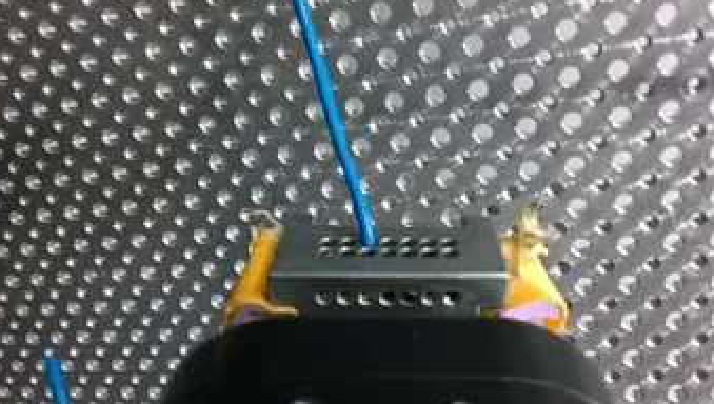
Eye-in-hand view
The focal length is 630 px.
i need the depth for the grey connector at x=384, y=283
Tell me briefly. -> Roughly 11.3cm.
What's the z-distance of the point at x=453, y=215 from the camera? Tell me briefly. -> 31.0cm, roughly.
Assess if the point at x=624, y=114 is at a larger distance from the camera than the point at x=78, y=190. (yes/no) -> no
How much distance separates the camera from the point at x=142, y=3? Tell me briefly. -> Close to 32.4cm.
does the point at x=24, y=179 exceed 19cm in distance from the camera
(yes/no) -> yes
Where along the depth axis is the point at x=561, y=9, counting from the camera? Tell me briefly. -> Close to 26.8cm.
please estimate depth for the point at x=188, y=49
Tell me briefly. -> The camera is 32.5cm from the point at x=188, y=49.
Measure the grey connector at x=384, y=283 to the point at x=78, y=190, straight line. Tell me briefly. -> They're about 30.5cm apart.
